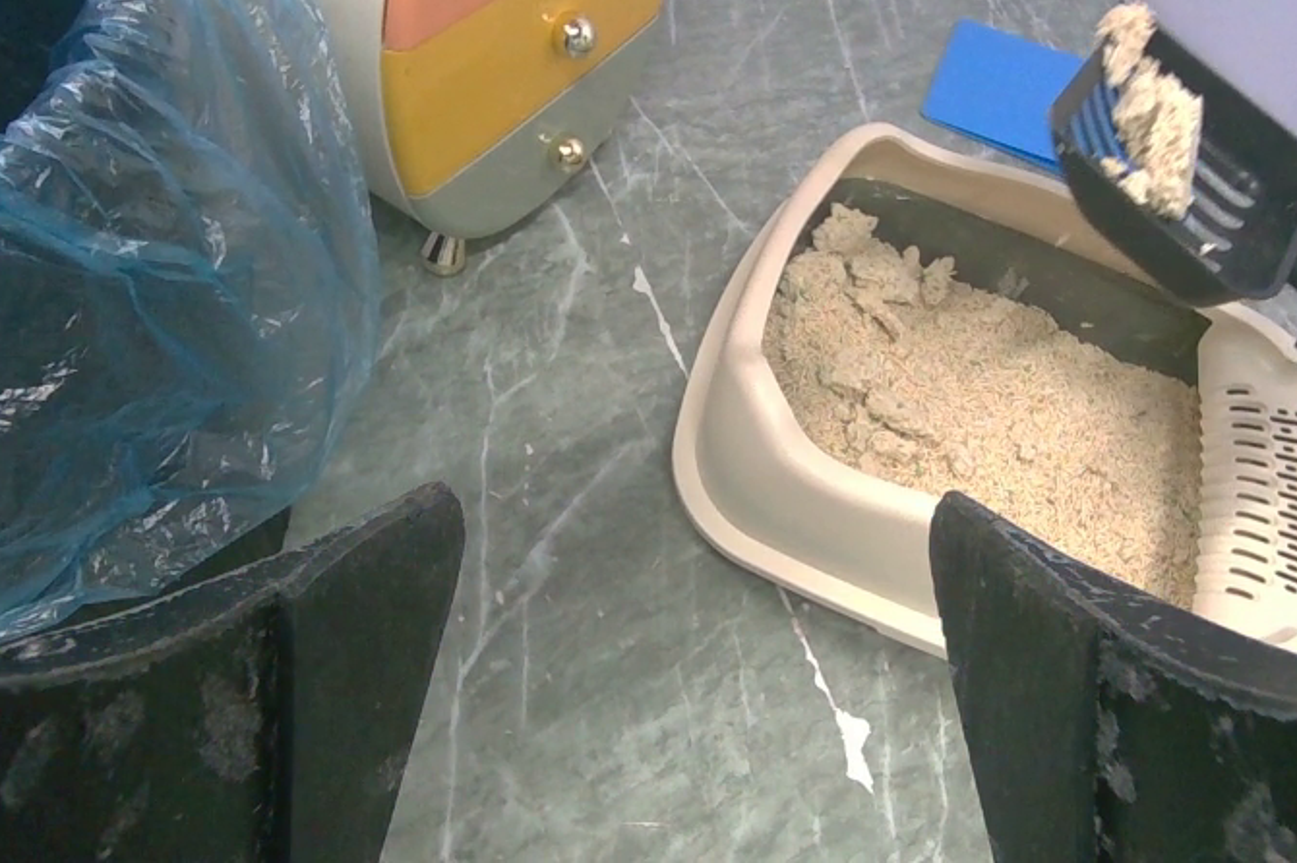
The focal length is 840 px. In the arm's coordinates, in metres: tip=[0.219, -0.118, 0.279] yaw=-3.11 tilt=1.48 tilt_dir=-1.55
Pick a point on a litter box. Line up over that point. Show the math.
Litter box: at (742, 494)
Spot straight below the gripper: (584, 776)
Error right in the image ≈ 0.057 m
Error up in the image ≈ 0.115 m
Image right, in the arm's axes = (cos(yaw), sin(yaw)) = (cos(-3.11), sin(-3.11)) = (-1.000, -0.032)
Image up, in the arm's axes = (-sin(yaw), cos(yaw)) = (0.032, -1.000)
Move = error right × image right + error up × image up = 0.057 × (-1.000, -0.032) + 0.115 × (0.032, -1.000) = (-0.053, -0.117) m
Target = tip + move = (0.219, -0.118) + (-0.053, -0.117) = (0.166, -0.235) m
Length of the move = √((-0.053)² + (-0.117)²) = 0.128 m
Lined up already (within 0.02 m)? 0.128 ≥ 0.02, so no
